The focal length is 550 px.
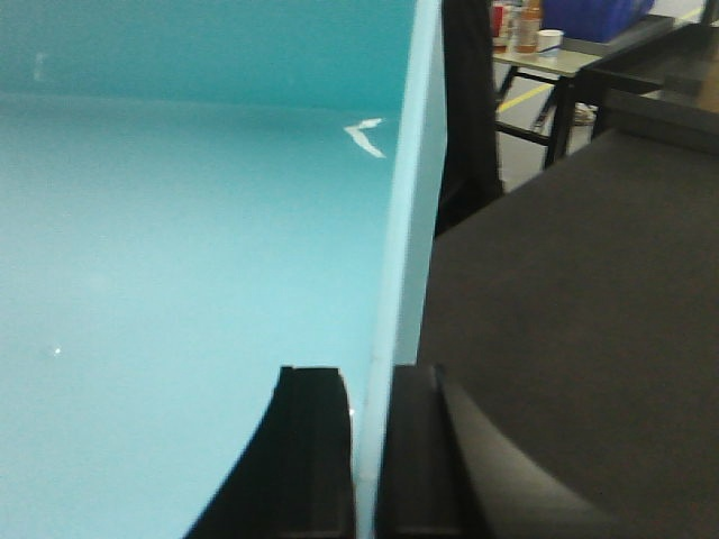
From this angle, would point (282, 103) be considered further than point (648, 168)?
No

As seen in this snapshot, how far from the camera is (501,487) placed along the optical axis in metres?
0.073

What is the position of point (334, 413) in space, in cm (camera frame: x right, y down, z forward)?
(-0.4, 2.8, 9.4)

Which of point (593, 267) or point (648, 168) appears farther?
point (648, 168)

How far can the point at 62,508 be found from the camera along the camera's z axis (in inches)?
6.57

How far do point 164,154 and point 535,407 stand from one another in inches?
16.96

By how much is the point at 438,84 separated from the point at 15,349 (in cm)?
17.6

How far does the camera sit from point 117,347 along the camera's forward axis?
203mm

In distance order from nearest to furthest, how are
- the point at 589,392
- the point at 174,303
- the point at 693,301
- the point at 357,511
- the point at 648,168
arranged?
1. the point at 357,511
2. the point at 174,303
3. the point at 589,392
4. the point at 693,301
5. the point at 648,168

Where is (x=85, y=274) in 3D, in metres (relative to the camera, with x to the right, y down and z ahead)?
(-0.104, 0.008, 0.214)

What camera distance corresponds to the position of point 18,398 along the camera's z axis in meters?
0.192

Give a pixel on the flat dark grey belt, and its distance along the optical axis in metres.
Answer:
(562, 313), 0.649 metres

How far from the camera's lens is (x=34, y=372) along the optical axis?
198mm

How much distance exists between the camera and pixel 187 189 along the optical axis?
226 mm

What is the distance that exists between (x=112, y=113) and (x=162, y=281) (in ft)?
0.280

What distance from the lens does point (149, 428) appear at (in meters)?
0.185

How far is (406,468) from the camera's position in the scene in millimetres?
85

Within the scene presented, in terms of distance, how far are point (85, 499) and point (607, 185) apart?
0.950 meters
